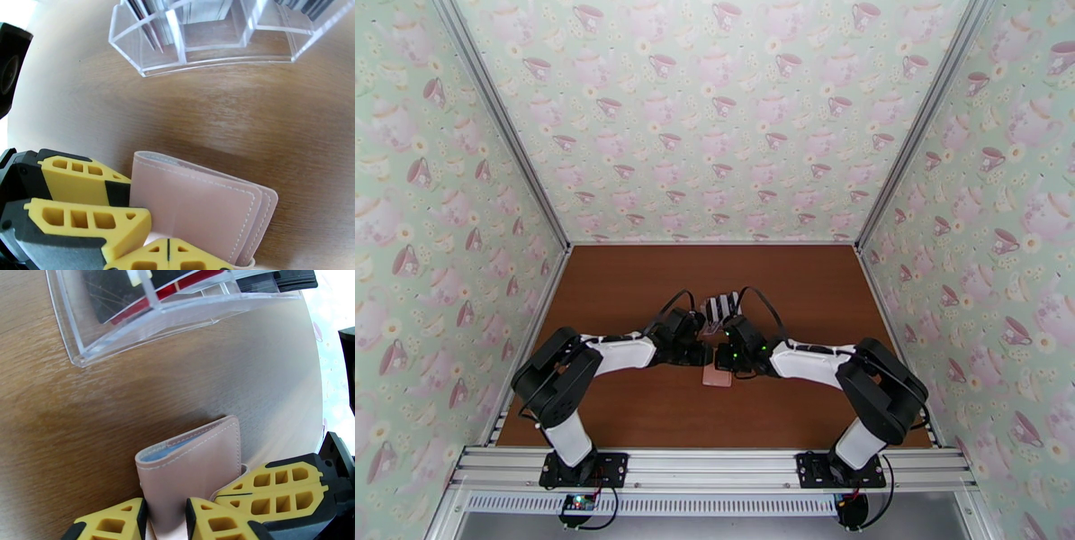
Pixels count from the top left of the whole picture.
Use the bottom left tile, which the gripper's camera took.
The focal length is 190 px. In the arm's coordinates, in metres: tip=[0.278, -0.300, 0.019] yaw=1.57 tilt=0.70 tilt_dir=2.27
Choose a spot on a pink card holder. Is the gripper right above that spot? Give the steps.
Pink card holder: at (195, 465)
Where the gripper would land: (174, 501)
Offset right in the picture ≈ 0.008 m
Offset up in the picture ≈ 0.021 m
Picture right, in the arm's axes = (cos(yaw), sin(yaw)) = (cos(1.57), sin(1.57)) = (0.001, 1.000)
Picture up, in the arm's axes = (-sin(yaw), cos(yaw)) = (-1.000, 0.001)
Move = offset right × picture right + offset up × picture up = 0.008 × (0.001, 1.000) + 0.021 × (-1.000, 0.001) = (-0.021, 0.008) m
Target = tip + move = (0.278, -0.300) + (-0.021, 0.008) = (0.257, -0.292) m
Distance to move = √((-0.021)² + 0.008²) = 0.022 m
Lined up (within 0.02 m)? 0.022 ≥ 0.02, so no
